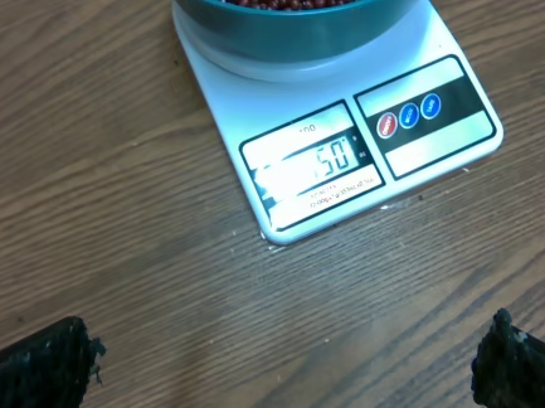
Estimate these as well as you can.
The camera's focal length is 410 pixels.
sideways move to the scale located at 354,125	right 3.6 cm
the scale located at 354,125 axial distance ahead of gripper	15.9 cm
